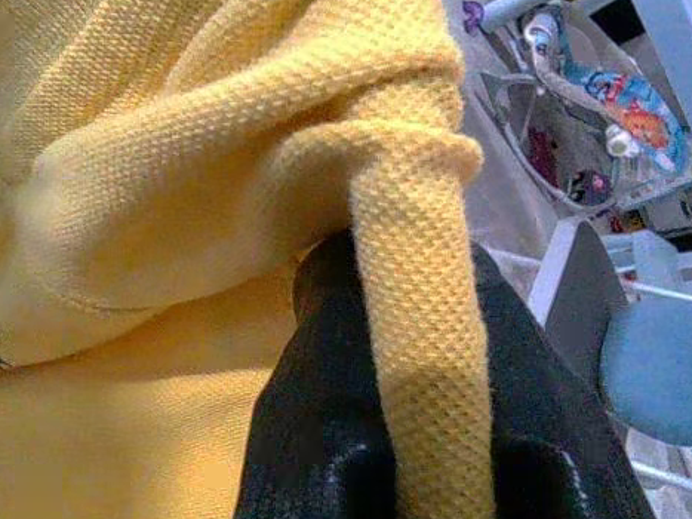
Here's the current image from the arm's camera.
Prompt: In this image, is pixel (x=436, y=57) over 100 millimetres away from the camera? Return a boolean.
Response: false

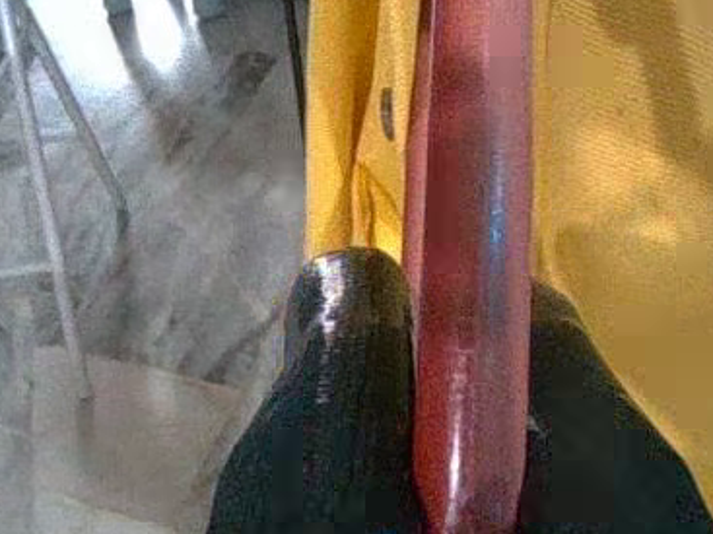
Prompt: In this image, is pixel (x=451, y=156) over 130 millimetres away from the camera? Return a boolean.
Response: false

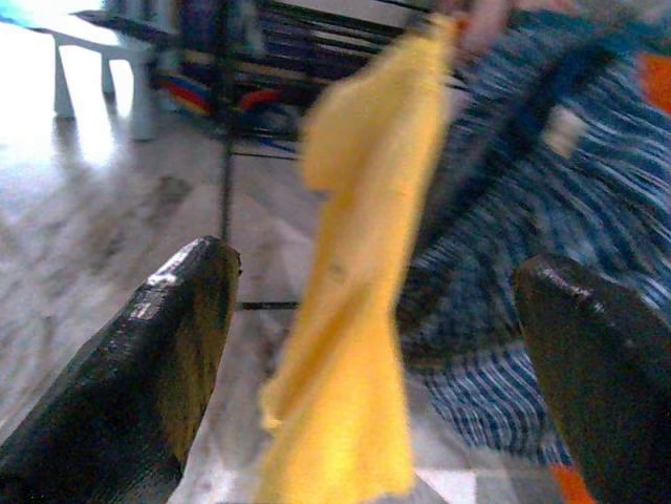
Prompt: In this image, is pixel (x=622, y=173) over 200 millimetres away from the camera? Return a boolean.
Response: true

